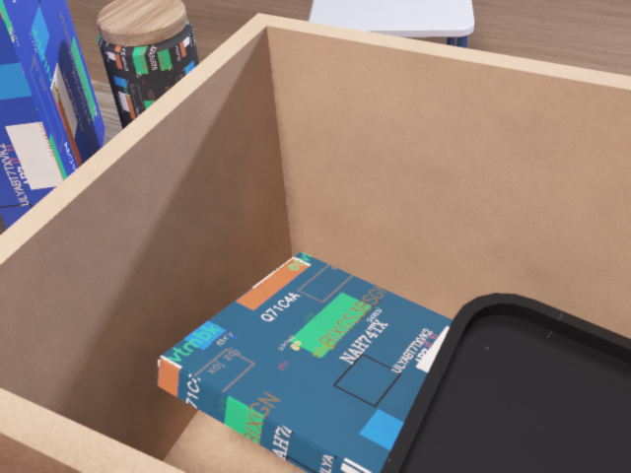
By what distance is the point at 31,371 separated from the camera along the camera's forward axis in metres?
0.332

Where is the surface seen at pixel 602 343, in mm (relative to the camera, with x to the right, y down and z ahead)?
(147, 55, 369)

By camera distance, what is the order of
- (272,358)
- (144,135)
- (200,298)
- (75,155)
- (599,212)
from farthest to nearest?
1. (75,155)
2. (200,298)
3. (599,212)
4. (272,358)
5. (144,135)

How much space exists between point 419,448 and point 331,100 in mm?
227

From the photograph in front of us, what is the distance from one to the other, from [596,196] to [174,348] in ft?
0.829

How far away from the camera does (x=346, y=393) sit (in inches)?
14.64

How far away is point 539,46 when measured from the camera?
268.7 centimetres

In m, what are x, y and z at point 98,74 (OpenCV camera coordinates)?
(-0.822, -0.613, 2.730)

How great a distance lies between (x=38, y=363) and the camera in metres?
0.336

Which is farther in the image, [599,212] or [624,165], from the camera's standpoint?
[599,212]

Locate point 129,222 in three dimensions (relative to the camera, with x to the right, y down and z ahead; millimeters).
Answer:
(-95, -7, 370)

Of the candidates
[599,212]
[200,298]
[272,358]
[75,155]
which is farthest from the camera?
[75,155]

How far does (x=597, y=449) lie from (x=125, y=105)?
0.494 m

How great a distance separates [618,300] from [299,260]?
0.204 metres

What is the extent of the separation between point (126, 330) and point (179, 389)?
0.047m

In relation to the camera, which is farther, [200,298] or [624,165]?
[200,298]

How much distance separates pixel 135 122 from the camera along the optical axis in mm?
371

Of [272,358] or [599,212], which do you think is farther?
[599,212]

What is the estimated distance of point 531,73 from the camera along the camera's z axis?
385mm

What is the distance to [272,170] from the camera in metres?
0.504

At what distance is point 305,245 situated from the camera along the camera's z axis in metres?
0.561

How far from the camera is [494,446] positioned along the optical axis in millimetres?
332

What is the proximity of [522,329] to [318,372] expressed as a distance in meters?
0.109
